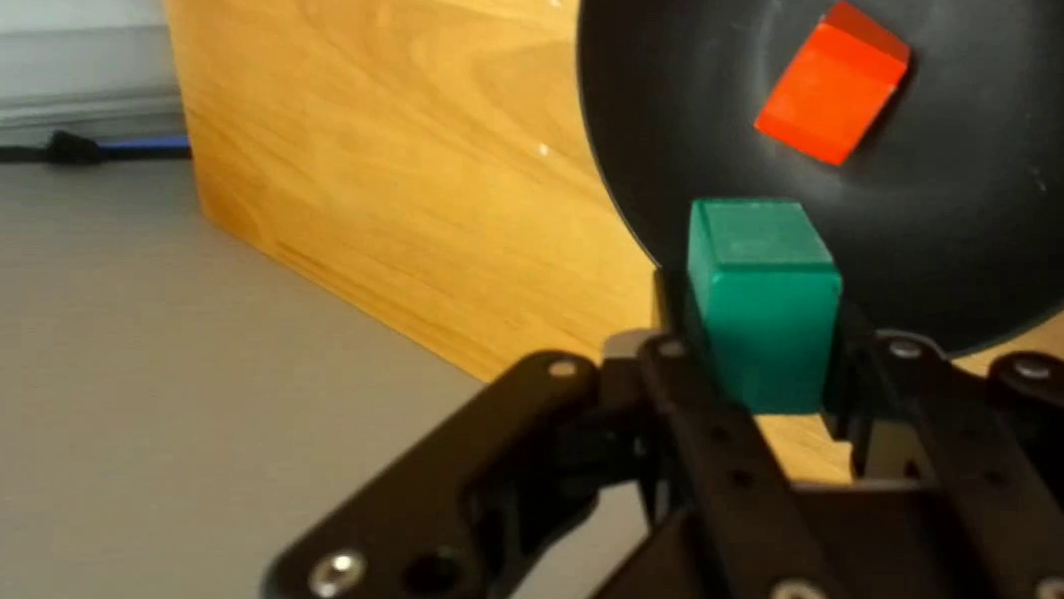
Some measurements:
- If a background remover erased everything farther away than the nearer of the orange block at column 831, row 92 and the green block at column 775, row 333, would the orange block at column 831, row 92 be erased?
- yes
- To grab the orange block at column 831, row 92, should the gripper move toward the right or left side of the image?
- right
- For someone behind the camera facing the same way, is the green block at column 775, row 333 on their right-hand side?
- yes
